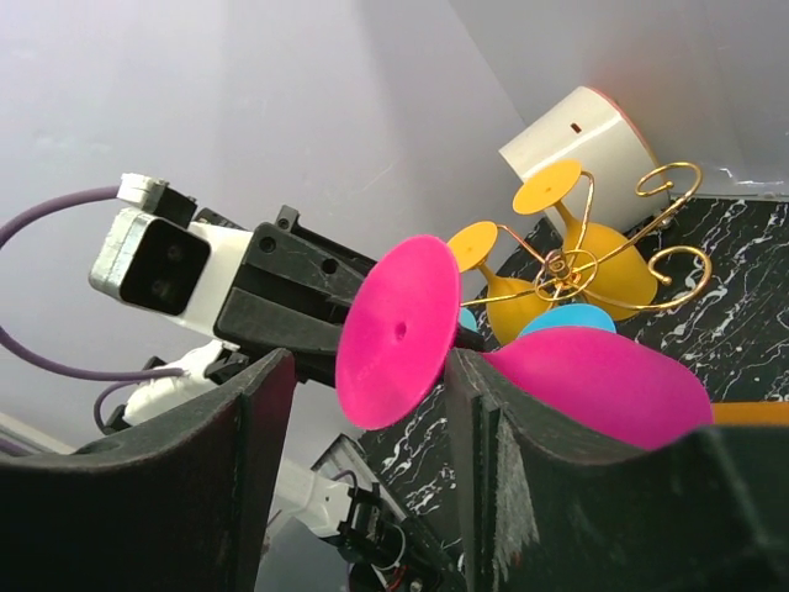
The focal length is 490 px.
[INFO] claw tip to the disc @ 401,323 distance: 3.5 centimeters
